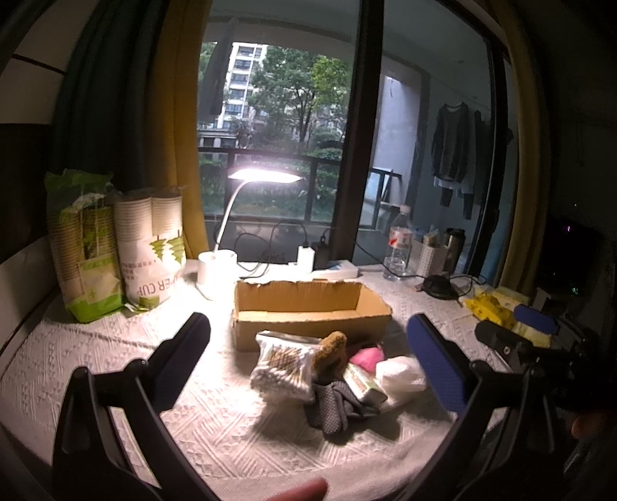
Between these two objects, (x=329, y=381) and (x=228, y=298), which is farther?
(x=228, y=298)

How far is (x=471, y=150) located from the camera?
1308 mm

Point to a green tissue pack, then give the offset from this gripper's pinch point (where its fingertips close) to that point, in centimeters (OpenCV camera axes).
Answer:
(363, 382), offset (7.0, 12.9, 12.0)

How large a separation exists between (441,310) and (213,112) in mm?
848

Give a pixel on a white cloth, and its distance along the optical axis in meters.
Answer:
(401, 376), 0.255 meters

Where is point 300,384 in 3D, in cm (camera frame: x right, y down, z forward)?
(-0.7, 15.1, 23.1)

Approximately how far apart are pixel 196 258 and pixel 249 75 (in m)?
0.575

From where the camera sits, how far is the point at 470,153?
4.338ft

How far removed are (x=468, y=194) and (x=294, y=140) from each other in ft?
4.802

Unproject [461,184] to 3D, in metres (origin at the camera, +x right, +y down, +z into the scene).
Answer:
(1.143, -0.472, 1.427)

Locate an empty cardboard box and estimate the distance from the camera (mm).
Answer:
[309,308], 467 mm

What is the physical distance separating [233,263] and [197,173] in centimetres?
23.3

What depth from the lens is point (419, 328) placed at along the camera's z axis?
3.84 inches

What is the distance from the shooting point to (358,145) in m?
0.664

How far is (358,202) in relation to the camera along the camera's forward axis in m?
0.729

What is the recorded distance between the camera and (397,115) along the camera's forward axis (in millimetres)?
2213

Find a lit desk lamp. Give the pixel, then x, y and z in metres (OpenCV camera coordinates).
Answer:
[220, 266], at (-0.185, 0.038, 0.486)

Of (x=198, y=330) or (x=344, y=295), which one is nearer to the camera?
(x=198, y=330)

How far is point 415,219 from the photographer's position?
2350 mm

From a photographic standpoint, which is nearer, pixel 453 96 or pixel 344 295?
pixel 344 295

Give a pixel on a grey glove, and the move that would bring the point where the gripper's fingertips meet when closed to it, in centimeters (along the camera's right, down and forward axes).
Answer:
[334, 407], offset (3.4, 15.7, 10.8)

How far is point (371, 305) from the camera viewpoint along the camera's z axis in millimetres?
447
